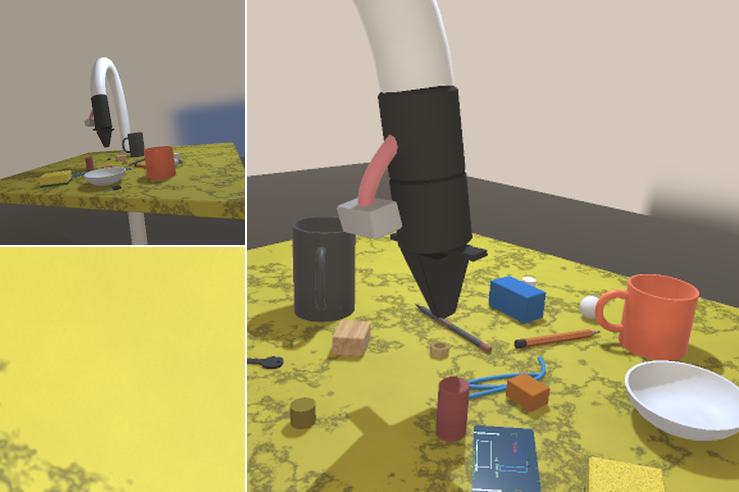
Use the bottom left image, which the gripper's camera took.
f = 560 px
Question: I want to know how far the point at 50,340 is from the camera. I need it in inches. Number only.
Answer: 6.9

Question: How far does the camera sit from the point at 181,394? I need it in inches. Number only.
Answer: 7.2

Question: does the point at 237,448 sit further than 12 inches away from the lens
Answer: No

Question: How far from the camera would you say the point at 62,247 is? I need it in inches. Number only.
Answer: 6.5

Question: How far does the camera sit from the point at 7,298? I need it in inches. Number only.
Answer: 6.7

